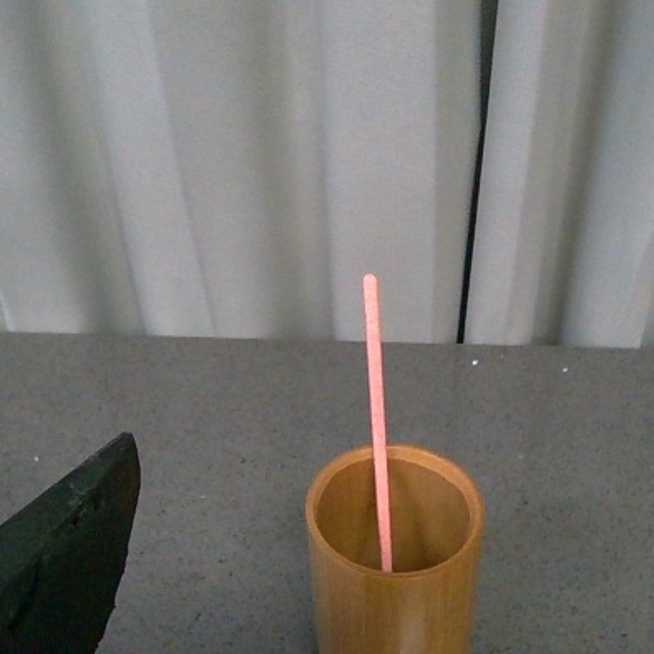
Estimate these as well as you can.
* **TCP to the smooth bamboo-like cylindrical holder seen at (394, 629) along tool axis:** 97 mm
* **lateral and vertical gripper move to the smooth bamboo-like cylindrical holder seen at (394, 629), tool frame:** 13 mm to the right, 189 mm down
